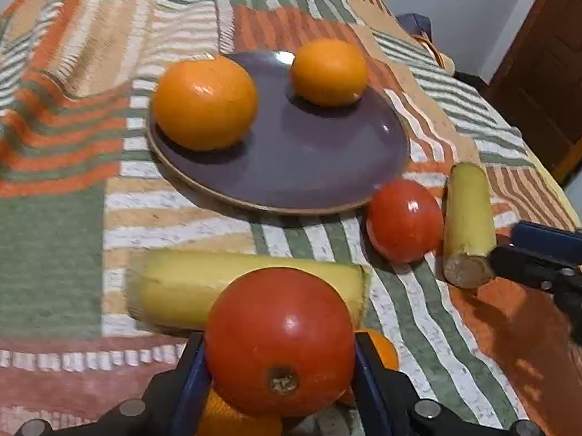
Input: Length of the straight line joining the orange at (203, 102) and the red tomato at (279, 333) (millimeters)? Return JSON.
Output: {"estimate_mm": 149}
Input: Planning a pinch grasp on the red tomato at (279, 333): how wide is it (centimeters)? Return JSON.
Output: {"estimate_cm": 4.5}
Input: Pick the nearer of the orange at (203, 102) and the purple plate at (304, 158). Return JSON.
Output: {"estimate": "orange"}
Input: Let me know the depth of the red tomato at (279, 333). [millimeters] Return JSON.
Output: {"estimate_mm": 93}
